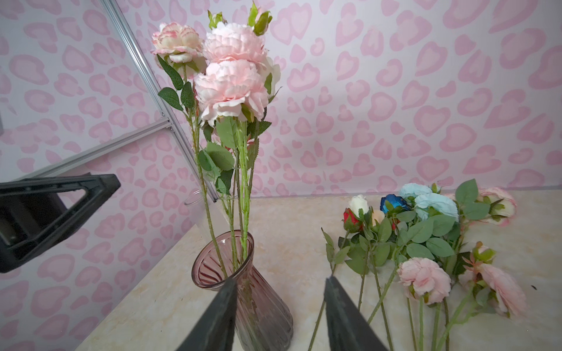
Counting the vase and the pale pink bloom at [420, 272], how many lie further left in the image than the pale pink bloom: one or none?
One.
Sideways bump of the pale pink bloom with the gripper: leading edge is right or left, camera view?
Right.
